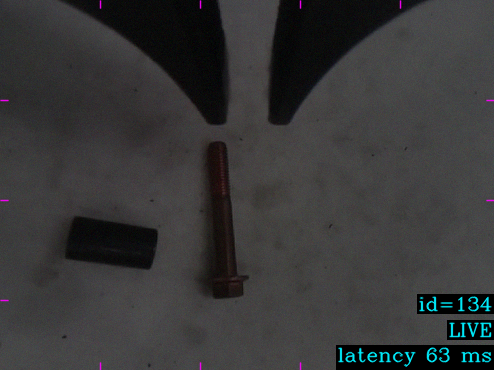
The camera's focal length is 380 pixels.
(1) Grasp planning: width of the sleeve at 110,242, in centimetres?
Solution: 1.7 cm
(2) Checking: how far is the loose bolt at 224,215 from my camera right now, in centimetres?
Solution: 17.4 cm
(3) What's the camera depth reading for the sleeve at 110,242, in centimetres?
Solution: 15.2 cm
